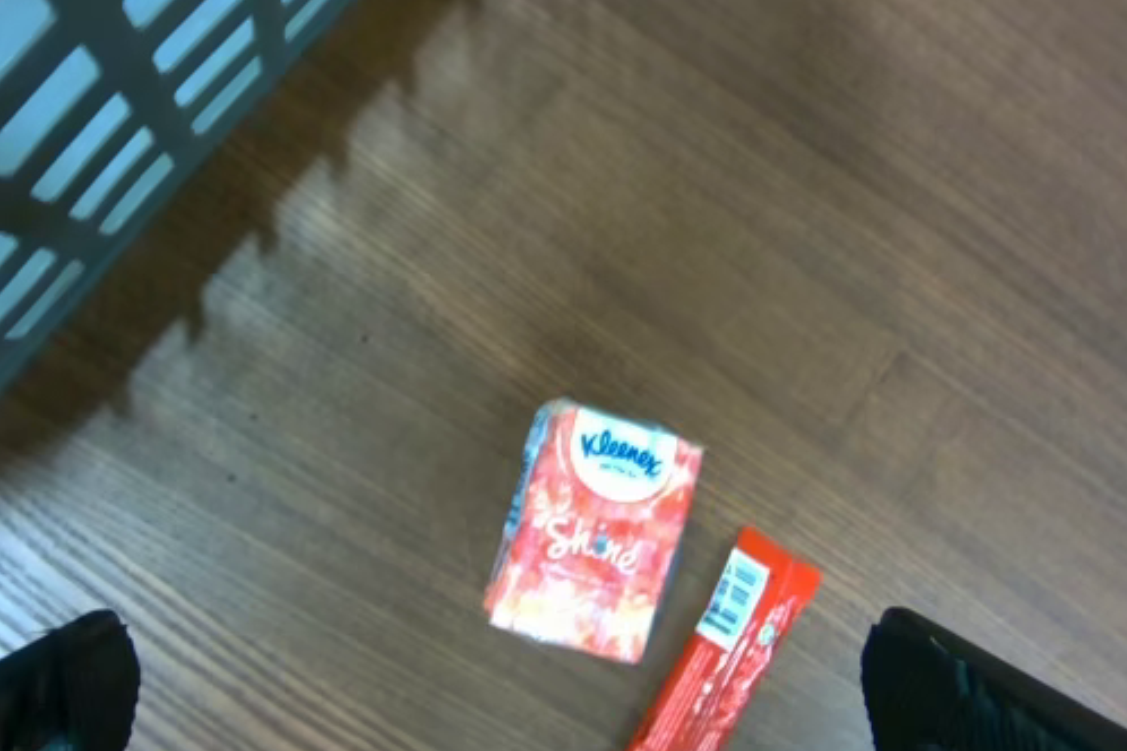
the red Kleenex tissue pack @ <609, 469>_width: 5.4 cm
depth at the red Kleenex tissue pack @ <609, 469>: 23.6 cm
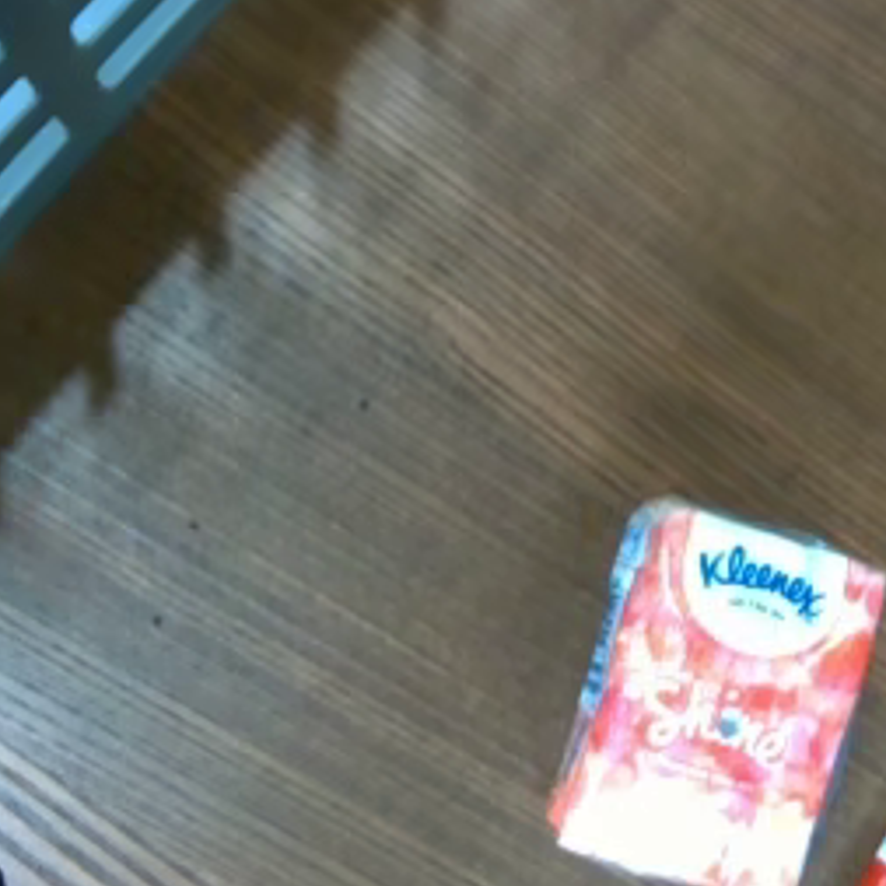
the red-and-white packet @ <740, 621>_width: 5.4 cm
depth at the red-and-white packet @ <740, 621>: 23.6 cm
